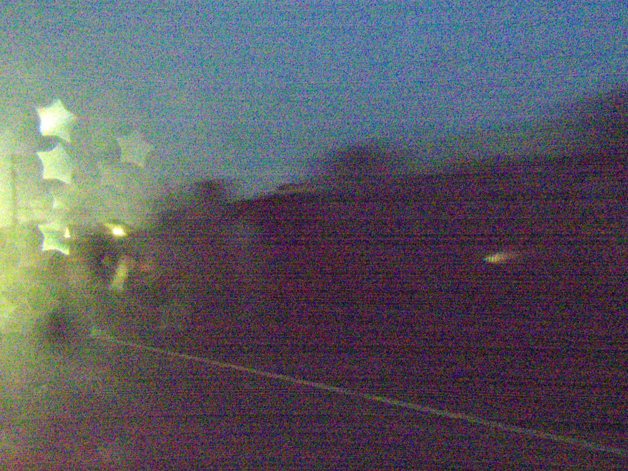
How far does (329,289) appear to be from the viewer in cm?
735

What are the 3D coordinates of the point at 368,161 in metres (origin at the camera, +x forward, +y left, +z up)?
(7.04, -0.78, 1.04)

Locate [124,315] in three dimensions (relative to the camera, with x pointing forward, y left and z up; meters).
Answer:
(11.09, 4.61, -1.90)

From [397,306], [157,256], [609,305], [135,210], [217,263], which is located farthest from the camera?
[135,210]

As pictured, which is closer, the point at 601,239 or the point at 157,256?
the point at 601,239

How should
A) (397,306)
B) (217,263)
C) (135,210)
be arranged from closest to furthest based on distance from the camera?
(397,306)
(217,263)
(135,210)

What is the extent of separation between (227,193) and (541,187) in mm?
5500

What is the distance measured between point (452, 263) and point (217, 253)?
4.45m

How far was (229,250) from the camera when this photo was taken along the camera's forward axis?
28.4 feet

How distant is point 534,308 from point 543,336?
1.62ft

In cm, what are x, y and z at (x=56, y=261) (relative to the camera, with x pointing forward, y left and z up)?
(1477, 843, -81)

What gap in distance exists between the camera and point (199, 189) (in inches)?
365

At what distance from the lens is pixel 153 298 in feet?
31.3

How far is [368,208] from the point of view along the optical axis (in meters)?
7.00

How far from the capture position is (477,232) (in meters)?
6.13

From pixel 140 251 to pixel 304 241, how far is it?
5895 mm

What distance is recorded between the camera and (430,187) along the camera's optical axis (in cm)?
641

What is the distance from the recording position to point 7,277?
1767 centimetres

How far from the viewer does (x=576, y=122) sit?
5.80 m

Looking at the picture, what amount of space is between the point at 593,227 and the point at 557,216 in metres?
0.36

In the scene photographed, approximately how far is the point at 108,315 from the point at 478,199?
29.5 ft

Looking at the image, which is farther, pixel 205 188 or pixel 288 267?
pixel 205 188
